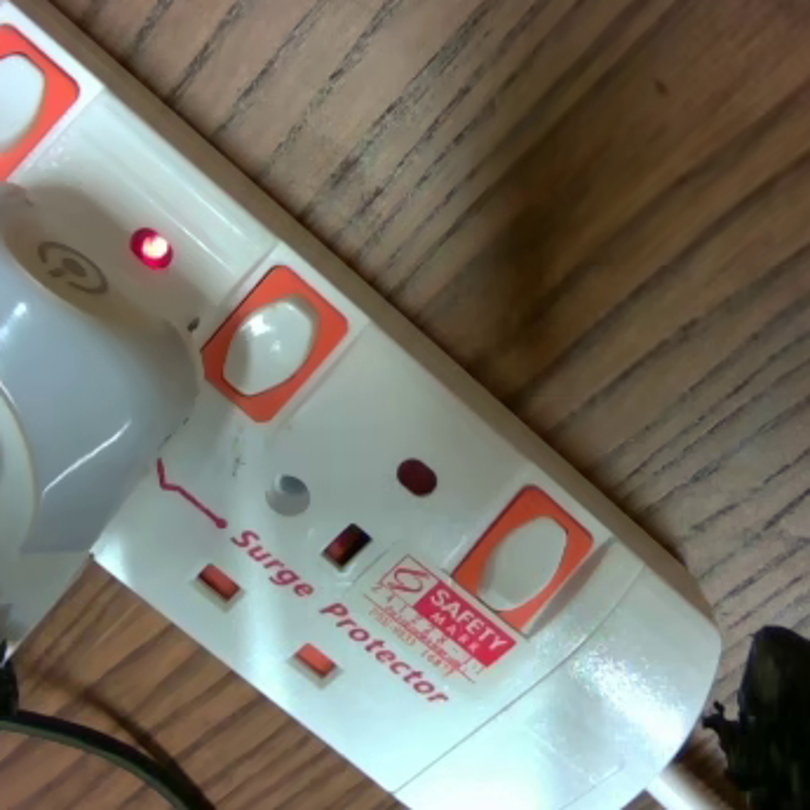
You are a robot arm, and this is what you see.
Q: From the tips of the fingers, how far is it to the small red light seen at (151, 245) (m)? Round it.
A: 0.07 meters
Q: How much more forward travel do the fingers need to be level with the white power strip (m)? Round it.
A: 0.03 meters
